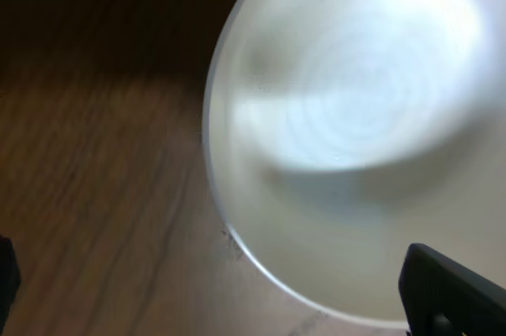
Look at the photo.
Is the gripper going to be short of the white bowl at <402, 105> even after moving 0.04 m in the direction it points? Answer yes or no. yes
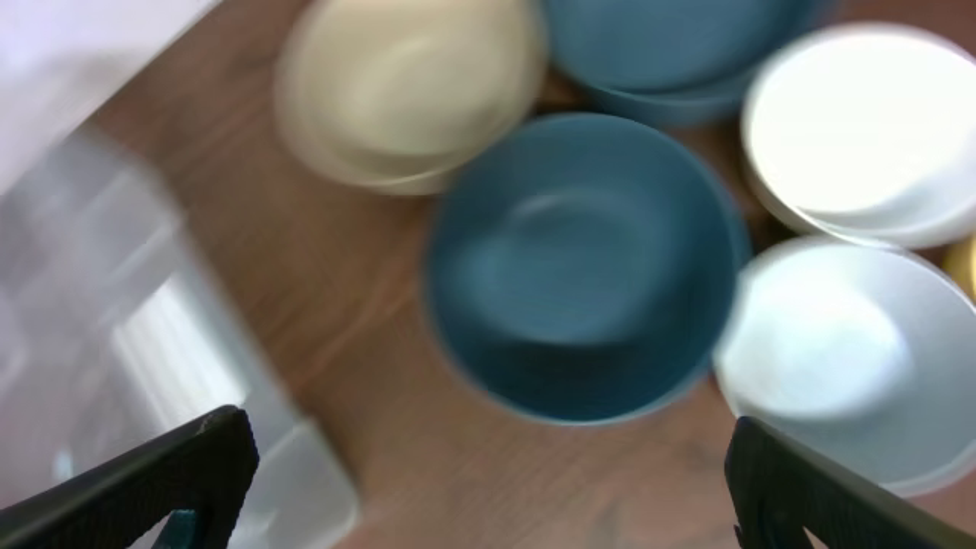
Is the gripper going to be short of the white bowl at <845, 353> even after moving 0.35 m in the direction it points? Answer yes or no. no
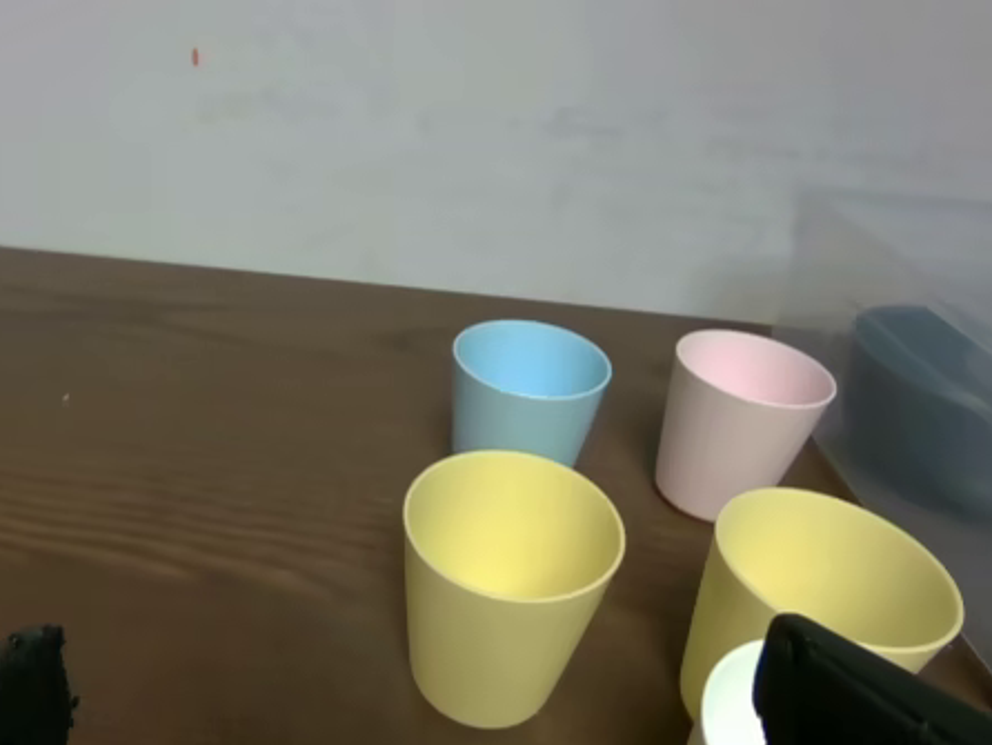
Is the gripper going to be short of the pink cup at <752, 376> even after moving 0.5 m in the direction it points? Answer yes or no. no
